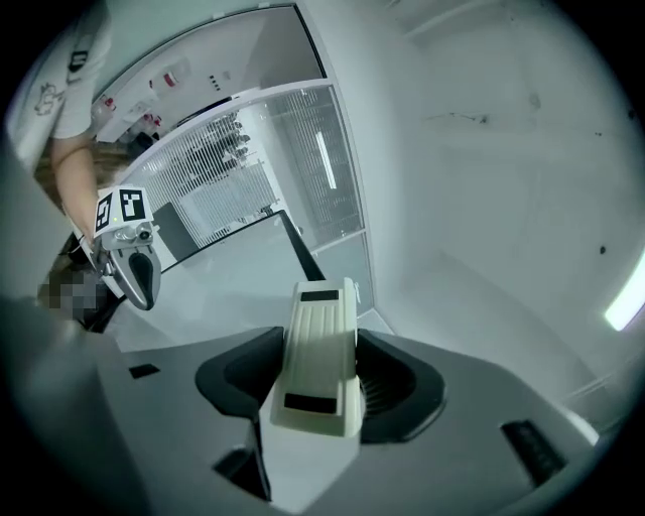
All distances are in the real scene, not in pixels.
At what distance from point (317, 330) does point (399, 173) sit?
5.320 feet

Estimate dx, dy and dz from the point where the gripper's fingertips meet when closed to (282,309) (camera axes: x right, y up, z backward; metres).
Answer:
(-0.040, -0.009, -0.063)

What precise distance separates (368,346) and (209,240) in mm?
1342

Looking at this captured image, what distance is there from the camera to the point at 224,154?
0.812 meters

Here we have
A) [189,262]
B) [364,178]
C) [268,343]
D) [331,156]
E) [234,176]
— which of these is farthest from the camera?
[364,178]

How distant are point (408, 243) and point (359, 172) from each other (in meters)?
1.079

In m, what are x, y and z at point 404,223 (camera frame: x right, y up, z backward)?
(0.903, 0.379, -1.557)

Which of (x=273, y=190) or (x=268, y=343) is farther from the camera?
(x=273, y=190)

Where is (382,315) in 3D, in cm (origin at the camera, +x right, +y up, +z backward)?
(81.3, -80.7, -194.5)

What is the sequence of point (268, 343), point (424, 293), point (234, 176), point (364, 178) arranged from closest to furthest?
point (268, 343)
point (234, 176)
point (364, 178)
point (424, 293)

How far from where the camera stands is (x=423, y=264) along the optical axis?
2040 mm

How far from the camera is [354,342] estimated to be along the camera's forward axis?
9.1 cm

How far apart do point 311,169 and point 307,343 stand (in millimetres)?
1200

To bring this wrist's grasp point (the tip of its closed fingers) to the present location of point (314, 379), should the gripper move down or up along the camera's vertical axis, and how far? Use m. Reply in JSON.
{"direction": "down", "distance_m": 0.021}

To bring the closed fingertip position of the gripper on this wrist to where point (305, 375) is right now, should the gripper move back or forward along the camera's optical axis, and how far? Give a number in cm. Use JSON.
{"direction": "back", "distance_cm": 2.6}

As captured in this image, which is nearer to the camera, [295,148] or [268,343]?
[268,343]

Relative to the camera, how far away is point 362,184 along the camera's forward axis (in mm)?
1208

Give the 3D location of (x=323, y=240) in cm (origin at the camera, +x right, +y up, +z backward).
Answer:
(-0.3, 15.3, -136.5)

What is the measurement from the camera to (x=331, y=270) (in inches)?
61.43

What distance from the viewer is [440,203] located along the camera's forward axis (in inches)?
63.05

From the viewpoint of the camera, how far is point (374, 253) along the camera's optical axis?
5.257 feet

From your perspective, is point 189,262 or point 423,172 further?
point 423,172

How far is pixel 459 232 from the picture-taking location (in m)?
1.677

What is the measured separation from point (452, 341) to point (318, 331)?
2.159 metres

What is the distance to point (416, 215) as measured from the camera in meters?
1.567

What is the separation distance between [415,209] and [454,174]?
736mm

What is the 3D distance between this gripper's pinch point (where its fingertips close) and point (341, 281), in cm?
4.1
